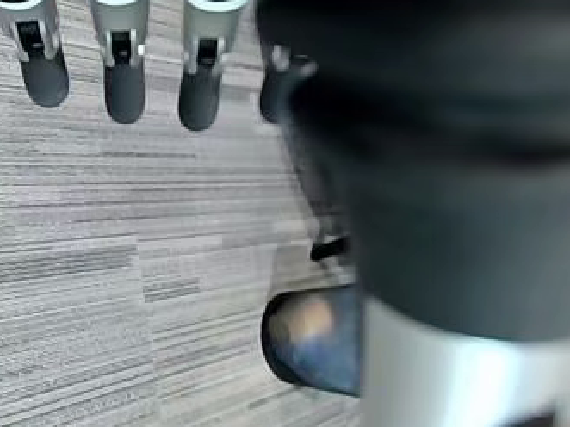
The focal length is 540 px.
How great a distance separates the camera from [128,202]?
742 mm

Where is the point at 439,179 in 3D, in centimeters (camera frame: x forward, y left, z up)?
(6.1, -1.6, 0.4)

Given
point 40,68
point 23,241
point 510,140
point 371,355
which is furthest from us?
point 23,241

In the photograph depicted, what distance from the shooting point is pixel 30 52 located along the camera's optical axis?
15.2 centimetres

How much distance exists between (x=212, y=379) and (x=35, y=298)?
30.6cm

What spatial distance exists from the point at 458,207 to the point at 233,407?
33.02 inches

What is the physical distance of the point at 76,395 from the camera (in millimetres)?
653

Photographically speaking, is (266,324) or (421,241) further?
(266,324)

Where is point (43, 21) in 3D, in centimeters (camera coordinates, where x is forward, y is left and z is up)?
(14.0, 6.7, 5.3)

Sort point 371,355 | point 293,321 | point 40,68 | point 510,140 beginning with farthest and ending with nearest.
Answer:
1. point 293,321
2. point 40,68
3. point 371,355
4. point 510,140

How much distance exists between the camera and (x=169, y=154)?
2.645 feet

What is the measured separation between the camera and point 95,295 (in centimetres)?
68.7

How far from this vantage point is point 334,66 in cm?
6.5

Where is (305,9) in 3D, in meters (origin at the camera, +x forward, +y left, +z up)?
(0.064, -0.002, 0.024)

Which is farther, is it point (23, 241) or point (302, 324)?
point (302, 324)

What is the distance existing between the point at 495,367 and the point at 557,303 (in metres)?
0.01

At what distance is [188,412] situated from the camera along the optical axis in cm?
77.4

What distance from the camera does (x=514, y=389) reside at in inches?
2.83

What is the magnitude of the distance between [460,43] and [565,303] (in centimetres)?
3.2

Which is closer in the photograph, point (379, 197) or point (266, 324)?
point (379, 197)

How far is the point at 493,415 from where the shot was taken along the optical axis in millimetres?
74

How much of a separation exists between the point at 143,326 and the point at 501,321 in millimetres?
719
